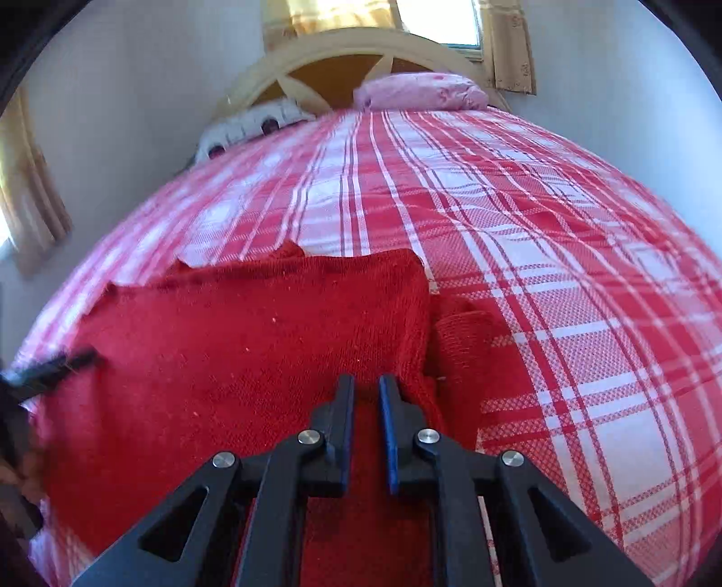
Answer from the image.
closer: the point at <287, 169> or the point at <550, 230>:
The point at <550, 230>.
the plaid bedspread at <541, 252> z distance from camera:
0.182 meters.
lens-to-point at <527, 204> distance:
0.241 meters.
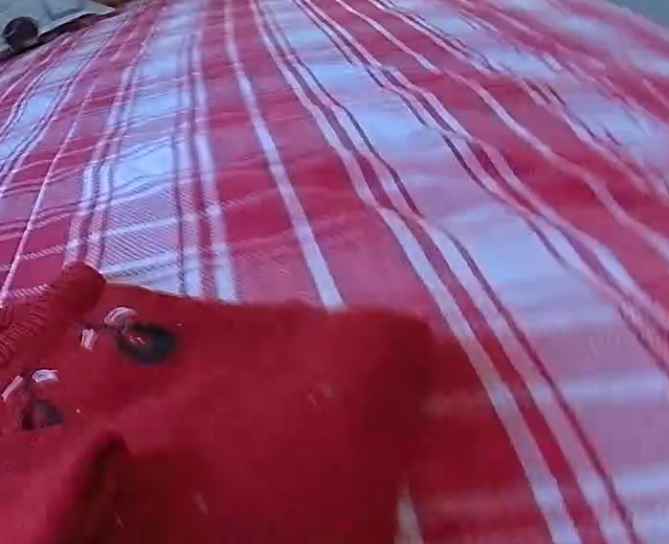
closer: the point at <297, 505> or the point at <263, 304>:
The point at <297, 505>.
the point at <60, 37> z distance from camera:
1.121 meters.
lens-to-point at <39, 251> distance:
0.309 meters.
